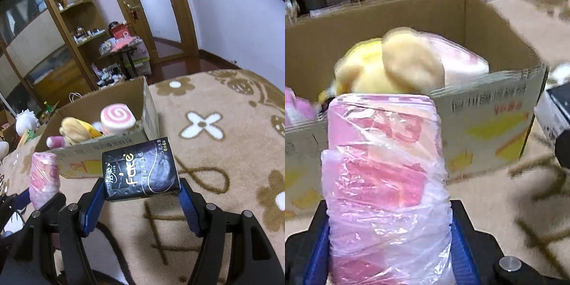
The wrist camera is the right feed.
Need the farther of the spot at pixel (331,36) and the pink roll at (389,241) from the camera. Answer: The spot at pixel (331,36).
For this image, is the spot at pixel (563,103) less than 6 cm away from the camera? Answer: No.
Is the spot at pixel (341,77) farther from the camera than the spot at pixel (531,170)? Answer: No.
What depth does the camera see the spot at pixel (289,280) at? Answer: Around 6.9 cm.
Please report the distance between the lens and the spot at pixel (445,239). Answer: Around 10.3 cm.
